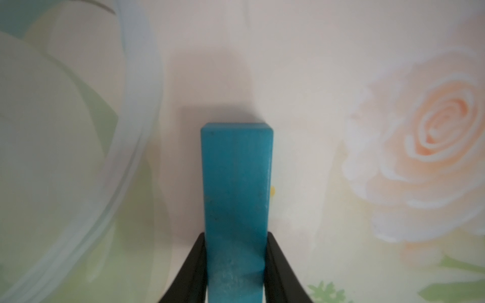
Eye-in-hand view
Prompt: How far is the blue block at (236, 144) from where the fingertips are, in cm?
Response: 5.5 cm

